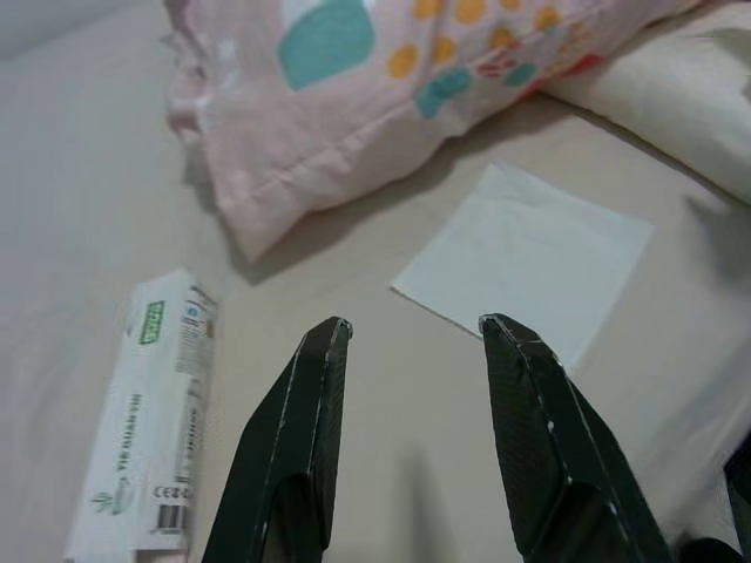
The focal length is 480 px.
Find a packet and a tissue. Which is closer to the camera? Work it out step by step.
Packet: pixel (147, 411), depth ≈ 21.1 cm
Tissue: pixel (528, 251), depth ≈ 26.7 cm
Depths: 21.1 < 26.7
Closer: packet
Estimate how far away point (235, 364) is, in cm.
24.8
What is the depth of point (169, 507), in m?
0.19
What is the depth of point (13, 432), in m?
0.25
